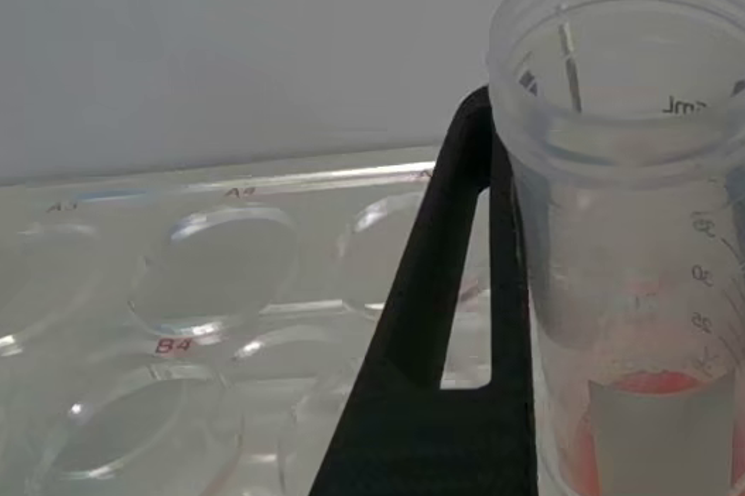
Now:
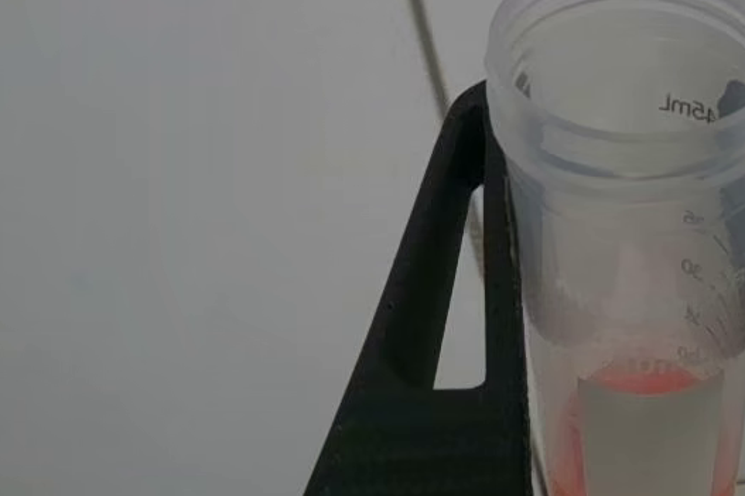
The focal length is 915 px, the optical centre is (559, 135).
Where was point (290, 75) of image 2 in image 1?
out of view
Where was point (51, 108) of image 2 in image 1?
out of view
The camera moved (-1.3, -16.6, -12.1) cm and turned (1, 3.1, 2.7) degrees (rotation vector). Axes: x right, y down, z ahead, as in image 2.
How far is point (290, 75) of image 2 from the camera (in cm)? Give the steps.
In image 1: out of view, so can't triangulate
Depth ≈ 29.1 cm
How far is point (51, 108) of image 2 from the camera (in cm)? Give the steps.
In image 1: out of view, so can't triangulate
Depth ≈ 29.3 cm
